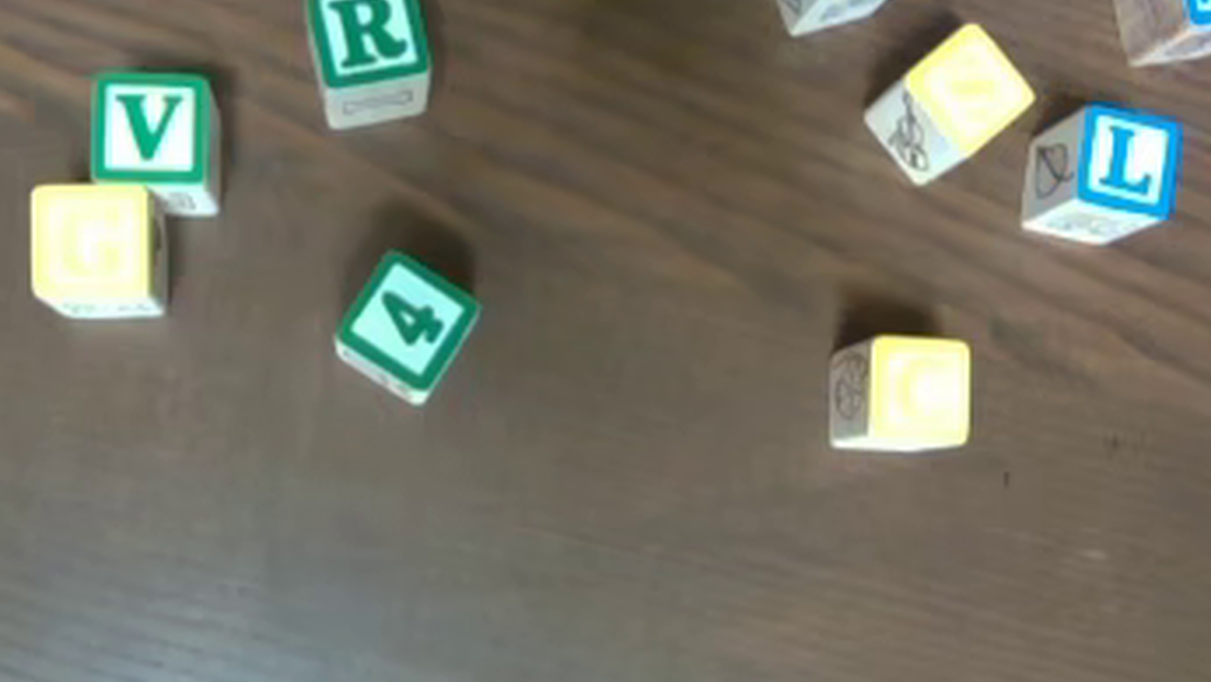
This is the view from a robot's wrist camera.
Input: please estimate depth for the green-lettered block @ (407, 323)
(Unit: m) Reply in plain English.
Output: The estimated depth of the green-lettered block @ (407, 323) from the camera is 0.307 m.
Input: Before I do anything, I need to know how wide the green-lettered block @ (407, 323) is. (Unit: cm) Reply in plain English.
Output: The real width of the green-lettered block @ (407, 323) is roughly 3.0 cm.
